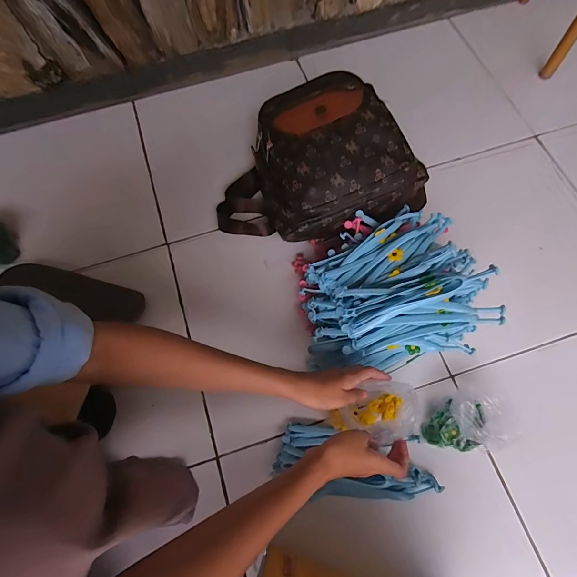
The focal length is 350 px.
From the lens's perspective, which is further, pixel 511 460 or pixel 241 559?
pixel 511 460

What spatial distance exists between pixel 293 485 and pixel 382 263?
334mm

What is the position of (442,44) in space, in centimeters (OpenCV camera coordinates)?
(34.6, -54.9, 81.8)

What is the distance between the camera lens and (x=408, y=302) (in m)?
0.482

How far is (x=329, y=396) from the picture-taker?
410 millimetres

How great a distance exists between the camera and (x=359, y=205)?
1.885 ft

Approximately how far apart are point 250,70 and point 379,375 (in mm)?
750

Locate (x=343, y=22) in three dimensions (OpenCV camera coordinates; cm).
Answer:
(12.4, -60.1, 81.9)

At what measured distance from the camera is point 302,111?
0.588 meters

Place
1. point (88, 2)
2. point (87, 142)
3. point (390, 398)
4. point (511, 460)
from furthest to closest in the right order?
1. point (87, 142)
2. point (511, 460)
3. point (88, 2)
4. point (390, 398)

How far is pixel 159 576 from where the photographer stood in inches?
10.37

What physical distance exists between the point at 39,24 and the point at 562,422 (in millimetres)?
1282

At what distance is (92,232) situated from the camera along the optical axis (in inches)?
29.92

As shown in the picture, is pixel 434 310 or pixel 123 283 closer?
pixel 434 310

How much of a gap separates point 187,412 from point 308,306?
260 millimetres

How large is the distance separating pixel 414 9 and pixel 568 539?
3.717ft

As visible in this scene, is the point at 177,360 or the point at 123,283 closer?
the point at 177,360

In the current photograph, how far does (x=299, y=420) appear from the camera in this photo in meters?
0.546

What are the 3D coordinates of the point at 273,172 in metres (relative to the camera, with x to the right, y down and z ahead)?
(-0.025, -0.196, 0.601)

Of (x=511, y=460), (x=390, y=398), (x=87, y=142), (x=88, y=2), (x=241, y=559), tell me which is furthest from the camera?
(x=87, y=142)

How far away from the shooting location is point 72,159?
0.846 m

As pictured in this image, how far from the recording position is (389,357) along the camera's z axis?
1.765 ft

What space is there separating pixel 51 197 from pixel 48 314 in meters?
0.725
